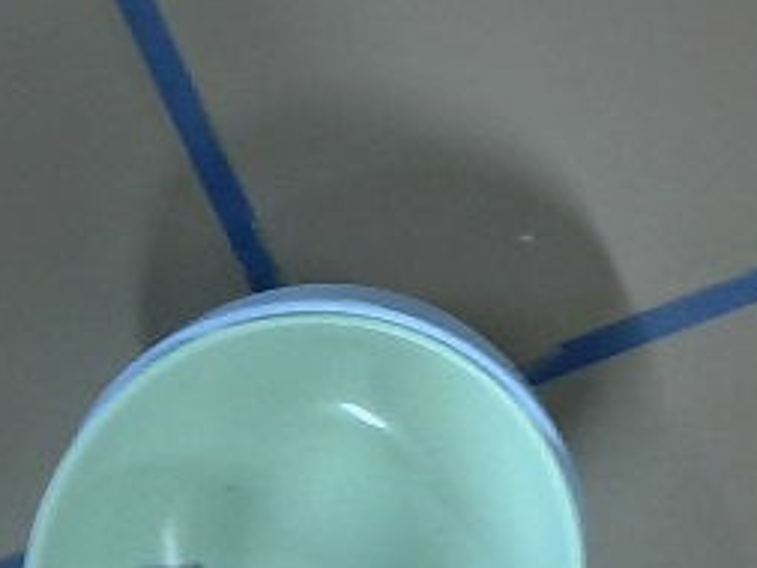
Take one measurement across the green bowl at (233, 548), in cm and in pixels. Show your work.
Physical size ~ 13.7 cm
Endpoints: (31, 548), (584, 548)
Apparent size = 584 - 31 = 553 px
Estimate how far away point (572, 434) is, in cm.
41.8
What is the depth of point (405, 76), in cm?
38.9
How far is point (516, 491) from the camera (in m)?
0.374
